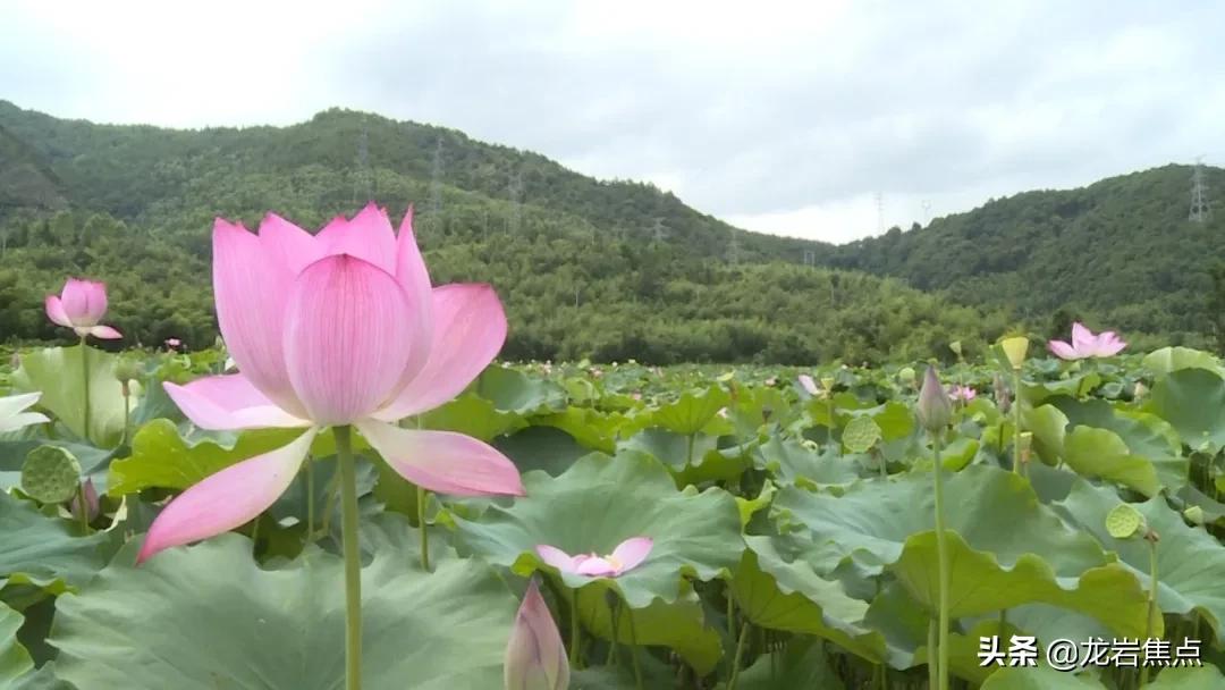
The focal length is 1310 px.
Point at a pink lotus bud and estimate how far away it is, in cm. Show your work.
Location: (81, 309)
Edges: (47, 295), (121, 336)
Size in the image = √((121 − 47)² + (336 − 295)²) = 85 px
Real size ≈ 17.7 cm
Distance = focal length × real size ÷ size in the image = 1310 × 17.7 ÷ 85 = 272.8 cm
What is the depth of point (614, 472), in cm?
195.3
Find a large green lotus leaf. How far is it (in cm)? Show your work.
Location: (977, 541)
Edges: (775, 502), (1138, 586)
Size in the image = √((1138 − 775)² + (586 − 502)²) = 373 px
Real size ≈ 53.8 cm
Distance = focal length × real size ÷ size in the image = 1310 × 53.8 ÷ 373 = 188.9 cm
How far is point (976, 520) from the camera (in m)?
1.971
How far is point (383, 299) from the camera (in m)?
1.292
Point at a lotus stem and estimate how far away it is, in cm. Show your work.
Location: (86, 385)
Edges: (83, 336), (87, 443)
Size in the image = √((87 − 83)² + (443 − 336)²) = 107 px
Real size ≈ 20.4 cm
Distance = focal length × real size ÷ size in the image = 1310 × 20.4 ÷ 107 = 249.8 cm
